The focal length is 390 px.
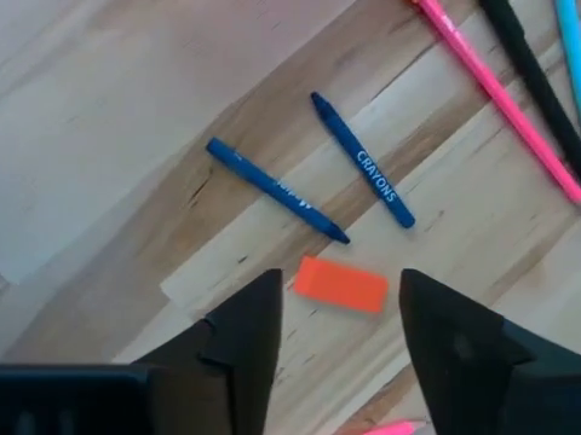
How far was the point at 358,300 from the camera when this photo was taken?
0.220 m

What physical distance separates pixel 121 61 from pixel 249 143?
0.071m

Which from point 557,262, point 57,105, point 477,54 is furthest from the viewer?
point 557,262

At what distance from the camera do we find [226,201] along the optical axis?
205 millimetres

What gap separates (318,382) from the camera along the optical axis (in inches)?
8.82

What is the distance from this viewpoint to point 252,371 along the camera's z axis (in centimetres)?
7.1

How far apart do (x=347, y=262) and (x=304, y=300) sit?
0.105 ft

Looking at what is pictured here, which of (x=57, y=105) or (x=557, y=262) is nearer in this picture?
(x=57, y=105)

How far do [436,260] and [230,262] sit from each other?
0.118 m

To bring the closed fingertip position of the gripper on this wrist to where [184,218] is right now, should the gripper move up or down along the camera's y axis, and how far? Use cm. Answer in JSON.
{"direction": "up", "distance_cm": 2.0}

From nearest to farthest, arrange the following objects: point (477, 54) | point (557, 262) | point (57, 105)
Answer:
point (57, 105) < point (477, 54) < point (557, 262)

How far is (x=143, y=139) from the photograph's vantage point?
0.196 metres

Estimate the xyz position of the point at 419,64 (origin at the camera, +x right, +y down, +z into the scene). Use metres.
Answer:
(0.070, -0.083, 0.209)

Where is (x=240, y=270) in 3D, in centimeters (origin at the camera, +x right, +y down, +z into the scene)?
(-2.6, 2.8, 21.0)

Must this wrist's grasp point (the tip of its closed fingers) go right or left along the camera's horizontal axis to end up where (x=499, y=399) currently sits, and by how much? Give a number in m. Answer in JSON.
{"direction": "right", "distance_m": 0.017}

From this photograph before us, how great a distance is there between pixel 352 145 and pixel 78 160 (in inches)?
5.36

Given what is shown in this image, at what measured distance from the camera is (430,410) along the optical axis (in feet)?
0.282

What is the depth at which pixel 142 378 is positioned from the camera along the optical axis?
0.117 ft

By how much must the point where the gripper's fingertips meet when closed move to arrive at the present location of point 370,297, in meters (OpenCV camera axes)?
(0.030, 0.026, 0.112)

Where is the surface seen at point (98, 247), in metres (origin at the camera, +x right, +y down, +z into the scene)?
(-0.095, 0.015, 0.200)

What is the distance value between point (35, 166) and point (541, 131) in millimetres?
273

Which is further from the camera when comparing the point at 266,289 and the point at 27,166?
the point at 27,166

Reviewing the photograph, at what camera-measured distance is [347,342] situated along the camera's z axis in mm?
223

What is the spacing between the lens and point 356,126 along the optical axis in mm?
209

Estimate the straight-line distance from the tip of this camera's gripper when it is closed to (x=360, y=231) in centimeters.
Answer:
11.1

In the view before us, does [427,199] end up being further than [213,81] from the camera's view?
Yes

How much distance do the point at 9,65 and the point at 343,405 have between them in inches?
9.61
